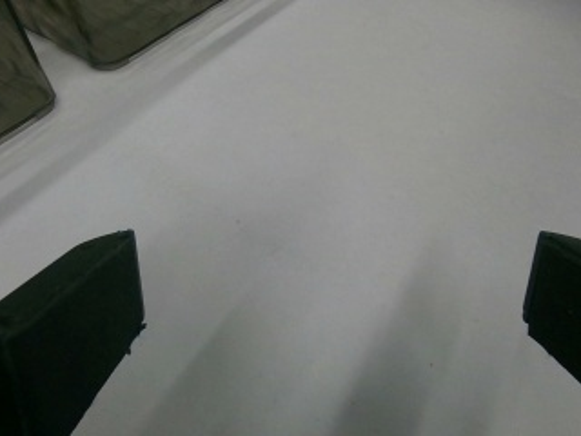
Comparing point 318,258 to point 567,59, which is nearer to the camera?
point 318,258

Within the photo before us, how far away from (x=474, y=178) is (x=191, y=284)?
0.124m

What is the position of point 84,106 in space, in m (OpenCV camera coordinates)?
(-0.091, -0.049, 0.174)

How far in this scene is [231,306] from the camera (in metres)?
0.128

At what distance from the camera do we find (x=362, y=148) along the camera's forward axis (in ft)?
0.565

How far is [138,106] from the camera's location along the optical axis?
176 mm

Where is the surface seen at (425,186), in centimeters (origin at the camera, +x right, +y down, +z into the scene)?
(5.6, -1.3, 16.3)

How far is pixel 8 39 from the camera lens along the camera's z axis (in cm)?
14.3

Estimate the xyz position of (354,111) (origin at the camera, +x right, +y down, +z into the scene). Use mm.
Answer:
(30, -50, 185)

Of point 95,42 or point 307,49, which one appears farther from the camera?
point 307,49

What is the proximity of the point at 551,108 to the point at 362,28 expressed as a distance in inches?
4.34

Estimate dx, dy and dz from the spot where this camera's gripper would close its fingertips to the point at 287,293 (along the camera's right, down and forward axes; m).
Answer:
(-0.013, 0.018, 0.019)

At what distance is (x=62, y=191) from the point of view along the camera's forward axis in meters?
0.148

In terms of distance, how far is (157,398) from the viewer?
0.111 metres

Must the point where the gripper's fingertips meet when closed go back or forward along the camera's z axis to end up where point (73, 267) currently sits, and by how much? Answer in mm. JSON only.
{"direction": "back", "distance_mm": 43}

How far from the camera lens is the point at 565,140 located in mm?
186

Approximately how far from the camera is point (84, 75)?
18.5 centimetres

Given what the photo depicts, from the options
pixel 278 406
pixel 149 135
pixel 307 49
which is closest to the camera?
pixel 278 406

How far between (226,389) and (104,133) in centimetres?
11.6

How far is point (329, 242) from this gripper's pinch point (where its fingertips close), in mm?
31

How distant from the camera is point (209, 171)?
0.158 m

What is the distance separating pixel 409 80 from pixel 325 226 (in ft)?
0.339

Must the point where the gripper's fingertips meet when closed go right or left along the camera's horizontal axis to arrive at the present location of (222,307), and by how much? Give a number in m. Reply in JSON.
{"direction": "left", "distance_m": 0.034}

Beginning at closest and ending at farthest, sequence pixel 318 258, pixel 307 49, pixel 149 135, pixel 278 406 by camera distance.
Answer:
pixel 278 406 → pixel 318 258 → pixel 149 135 → pixel 307 49

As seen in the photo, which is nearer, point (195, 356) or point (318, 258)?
point (195, 356)

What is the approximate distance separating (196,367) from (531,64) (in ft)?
0.768

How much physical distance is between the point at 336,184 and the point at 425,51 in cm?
11.4
